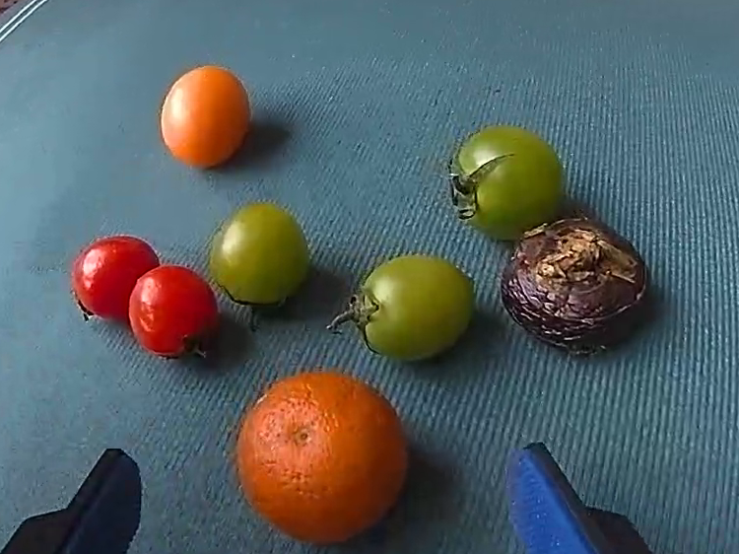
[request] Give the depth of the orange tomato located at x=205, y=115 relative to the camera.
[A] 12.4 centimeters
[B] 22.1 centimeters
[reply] [B] 22.1 centimeters
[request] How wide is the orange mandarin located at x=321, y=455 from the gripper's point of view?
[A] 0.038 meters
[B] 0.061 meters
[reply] [A] 0.038 meters
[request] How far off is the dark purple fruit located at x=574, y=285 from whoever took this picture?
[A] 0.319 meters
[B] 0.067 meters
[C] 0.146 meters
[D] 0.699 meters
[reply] [C] 0.146 meters
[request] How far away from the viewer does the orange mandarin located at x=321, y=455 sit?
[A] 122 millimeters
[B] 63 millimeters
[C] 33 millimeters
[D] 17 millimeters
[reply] [A] 122 millimeters
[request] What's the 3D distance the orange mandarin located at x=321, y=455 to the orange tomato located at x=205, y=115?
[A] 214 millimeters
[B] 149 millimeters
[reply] [B] 149 millimeters
